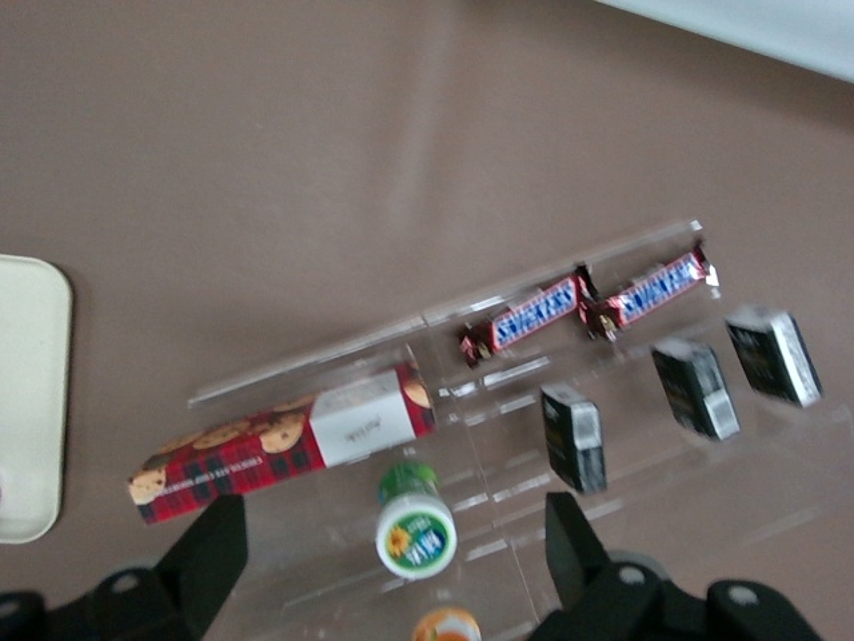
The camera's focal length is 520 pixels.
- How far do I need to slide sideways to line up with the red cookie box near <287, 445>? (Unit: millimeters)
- Looks like 104 mm left.
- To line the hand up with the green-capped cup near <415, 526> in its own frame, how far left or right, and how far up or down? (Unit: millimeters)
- It's 3 mm left and 113 mm down.
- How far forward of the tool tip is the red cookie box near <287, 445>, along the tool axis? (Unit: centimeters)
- 23.3 cm forward.
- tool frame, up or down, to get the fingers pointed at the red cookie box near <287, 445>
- Move down.
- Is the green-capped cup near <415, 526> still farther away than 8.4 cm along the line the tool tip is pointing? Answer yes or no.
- yes
